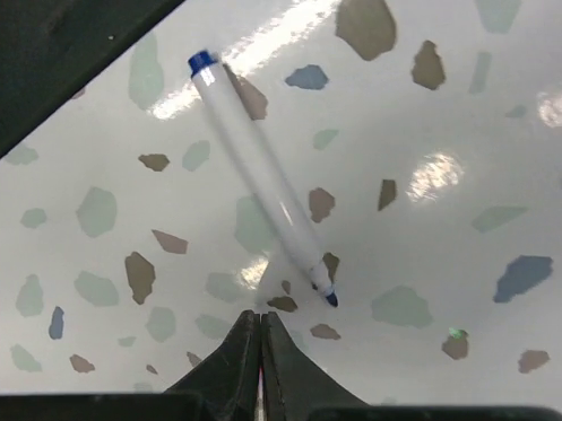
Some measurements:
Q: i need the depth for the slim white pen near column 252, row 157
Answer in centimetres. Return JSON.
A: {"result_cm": 14.0}
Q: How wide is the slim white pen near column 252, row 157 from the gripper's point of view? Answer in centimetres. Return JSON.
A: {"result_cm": 1.1}
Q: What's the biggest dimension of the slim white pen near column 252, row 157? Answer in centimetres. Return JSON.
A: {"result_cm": 9.1}
